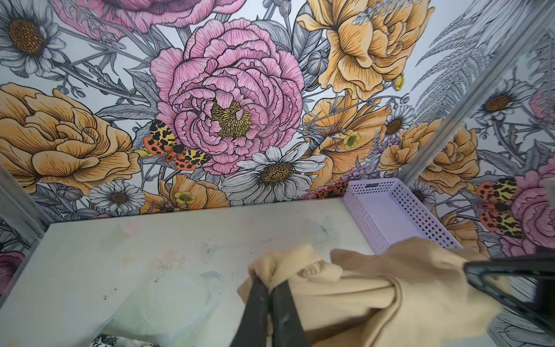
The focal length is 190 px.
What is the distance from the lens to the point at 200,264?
0.510 meters

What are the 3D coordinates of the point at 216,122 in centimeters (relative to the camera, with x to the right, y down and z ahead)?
(-12.9, -9.9, 46.5)

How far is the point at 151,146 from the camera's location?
46.4 cm

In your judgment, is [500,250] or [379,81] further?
[500,250]

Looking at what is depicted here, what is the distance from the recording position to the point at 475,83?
0.578 metres

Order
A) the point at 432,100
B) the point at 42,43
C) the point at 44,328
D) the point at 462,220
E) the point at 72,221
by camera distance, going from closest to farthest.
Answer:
1. the point at 42,43
2. the point at 44,328
3. the point at 72,221
4. the point at 432,100
5. the point at 462,220

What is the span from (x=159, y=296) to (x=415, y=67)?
32.13 inches

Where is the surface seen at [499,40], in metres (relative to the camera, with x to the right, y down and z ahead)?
(0.603, -0.311, 0.512)

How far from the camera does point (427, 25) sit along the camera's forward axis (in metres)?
0.442

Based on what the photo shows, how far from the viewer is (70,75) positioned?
0.343 m

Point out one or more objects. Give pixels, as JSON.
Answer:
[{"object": "tan garment", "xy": [405, 279]}]

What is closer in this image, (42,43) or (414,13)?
(42,43)

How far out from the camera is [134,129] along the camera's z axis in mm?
430

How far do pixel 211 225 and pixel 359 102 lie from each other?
541 mm

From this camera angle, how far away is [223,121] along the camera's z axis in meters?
0.468

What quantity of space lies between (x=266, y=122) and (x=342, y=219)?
1.451 feet

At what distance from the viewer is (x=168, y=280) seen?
0.472 meters

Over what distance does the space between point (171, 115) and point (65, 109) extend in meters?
0.185
